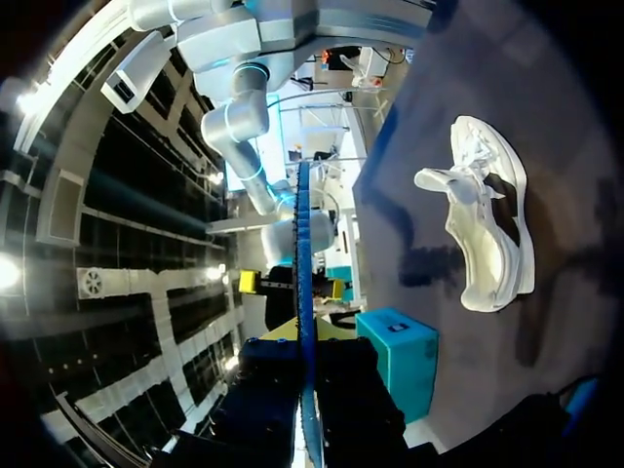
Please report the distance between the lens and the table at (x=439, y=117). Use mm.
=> 315 mm
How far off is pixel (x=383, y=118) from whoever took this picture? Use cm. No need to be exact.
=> 200 cm
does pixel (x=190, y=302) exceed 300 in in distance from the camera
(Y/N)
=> N
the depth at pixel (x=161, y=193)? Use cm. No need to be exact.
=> 385 cm
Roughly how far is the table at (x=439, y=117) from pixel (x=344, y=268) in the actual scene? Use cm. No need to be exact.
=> 144 cm
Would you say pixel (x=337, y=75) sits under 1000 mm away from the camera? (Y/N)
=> N
